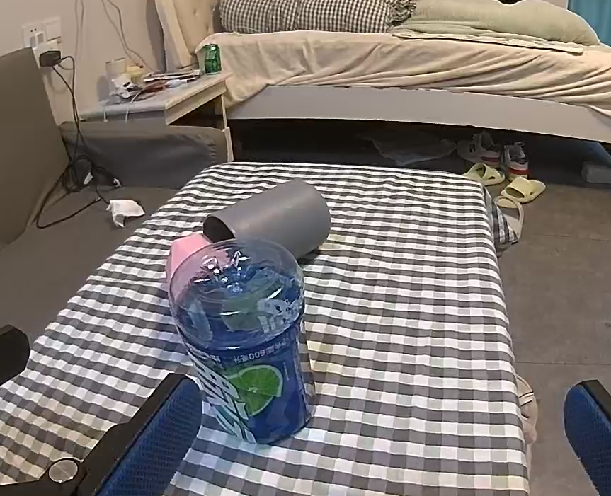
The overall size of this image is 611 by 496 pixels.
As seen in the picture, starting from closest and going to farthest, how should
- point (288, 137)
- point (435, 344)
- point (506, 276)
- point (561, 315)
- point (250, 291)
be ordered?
1. point (250, 291)
2. point (435, 344)
3. point (561, 315)
4. point (506, 276)
5. point (288, 137)

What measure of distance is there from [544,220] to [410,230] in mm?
1226

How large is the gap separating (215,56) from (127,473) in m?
1.703

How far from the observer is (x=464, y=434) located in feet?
0.780

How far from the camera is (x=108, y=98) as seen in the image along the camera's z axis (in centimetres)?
142.7

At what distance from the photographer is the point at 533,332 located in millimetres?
974

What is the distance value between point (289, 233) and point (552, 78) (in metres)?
1.495

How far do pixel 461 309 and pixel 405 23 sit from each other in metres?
1.928

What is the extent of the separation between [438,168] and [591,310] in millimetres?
1000

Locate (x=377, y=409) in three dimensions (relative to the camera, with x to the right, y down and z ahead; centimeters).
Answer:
(4.3, 10.4, 26.4)

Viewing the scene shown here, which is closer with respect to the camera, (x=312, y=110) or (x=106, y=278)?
(x=106, y=278)

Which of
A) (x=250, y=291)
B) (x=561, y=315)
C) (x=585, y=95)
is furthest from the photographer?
(x=585, y=95)

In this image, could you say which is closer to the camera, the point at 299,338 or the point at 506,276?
the point at 299,338

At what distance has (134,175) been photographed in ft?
3.703

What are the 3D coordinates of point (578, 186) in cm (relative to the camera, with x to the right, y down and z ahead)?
(117.9, -27.9, 162.7)

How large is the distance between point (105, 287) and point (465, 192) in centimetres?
42.7

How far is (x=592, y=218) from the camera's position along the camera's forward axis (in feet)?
4.581

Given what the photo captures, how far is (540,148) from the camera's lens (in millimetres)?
1843

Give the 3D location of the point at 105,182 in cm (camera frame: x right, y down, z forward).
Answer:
(-57.7, -18.2, 114.3)

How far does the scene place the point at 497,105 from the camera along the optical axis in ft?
4.875

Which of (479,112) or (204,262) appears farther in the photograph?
(479,112)

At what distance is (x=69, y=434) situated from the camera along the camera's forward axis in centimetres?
25.7

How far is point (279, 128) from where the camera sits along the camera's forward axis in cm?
221.6
